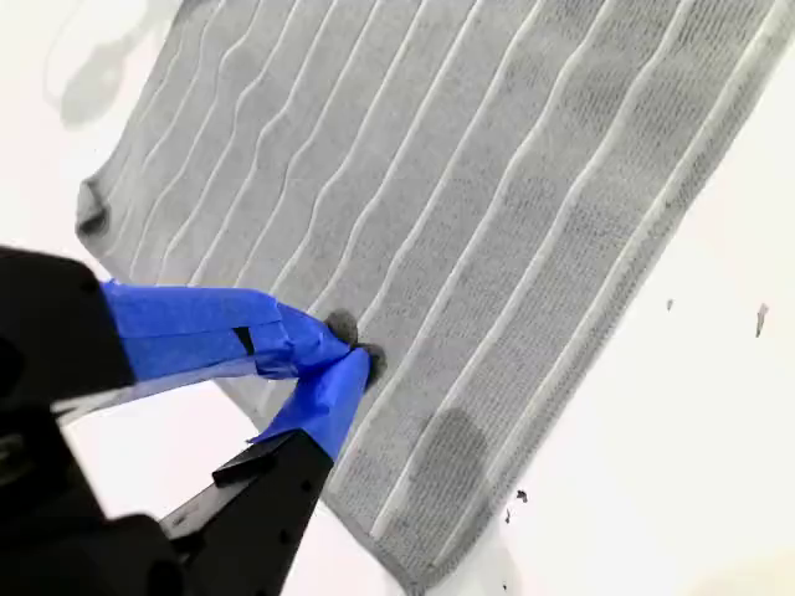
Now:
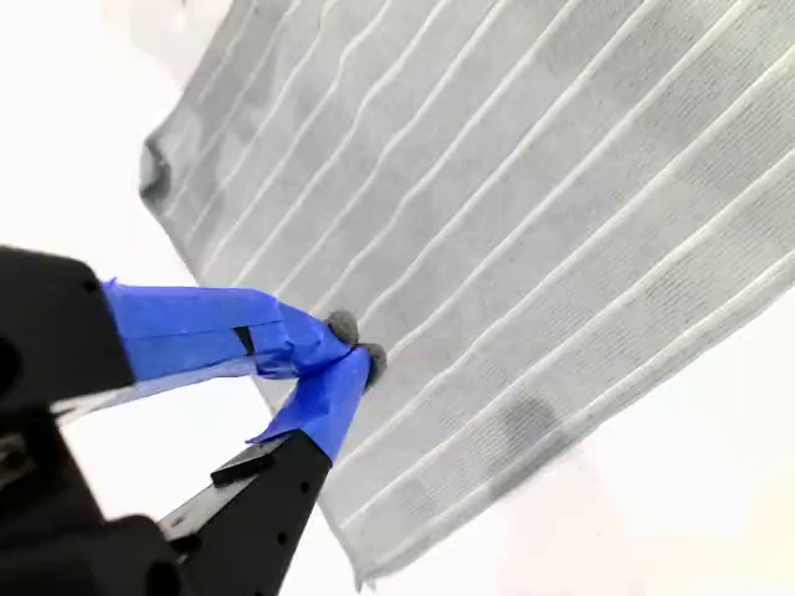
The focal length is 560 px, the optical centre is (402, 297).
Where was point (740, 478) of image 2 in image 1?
out of view
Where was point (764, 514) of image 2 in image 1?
out of view
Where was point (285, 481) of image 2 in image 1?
on the gripper
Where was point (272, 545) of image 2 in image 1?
on the gripper
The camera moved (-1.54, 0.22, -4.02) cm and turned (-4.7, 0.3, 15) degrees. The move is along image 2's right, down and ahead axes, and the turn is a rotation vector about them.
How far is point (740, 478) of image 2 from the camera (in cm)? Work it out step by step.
Match in image 1: out of view, so can't triangulate
Estimated depth ~ 19.9 cm
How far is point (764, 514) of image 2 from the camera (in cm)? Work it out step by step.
Match in image 1: out of view, so can't triangulate
Estimated depth ~ 19.5 cm
